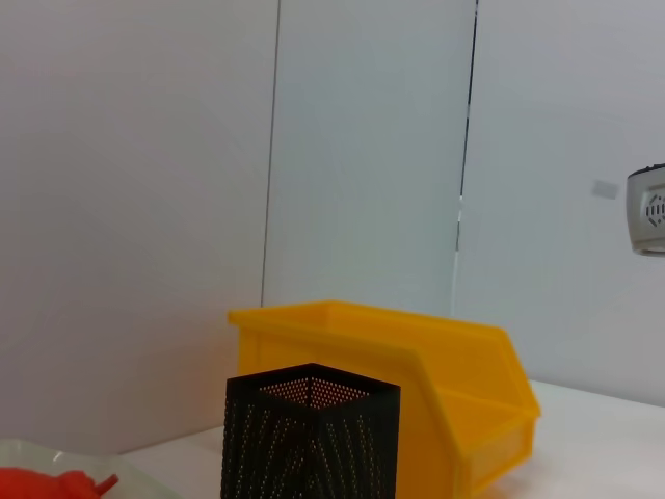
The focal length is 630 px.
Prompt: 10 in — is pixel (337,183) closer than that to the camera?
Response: nope

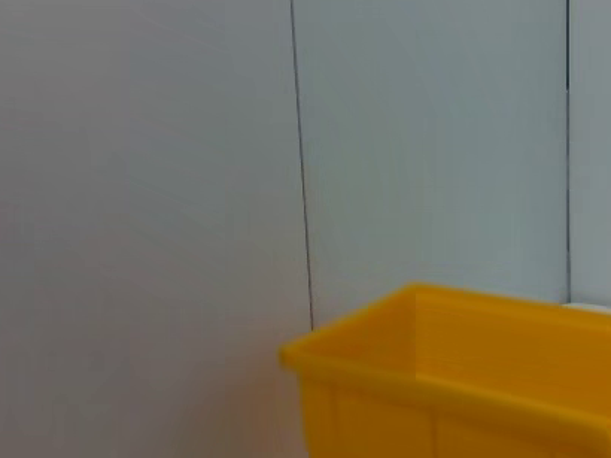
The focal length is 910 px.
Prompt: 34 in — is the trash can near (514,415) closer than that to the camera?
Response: yep

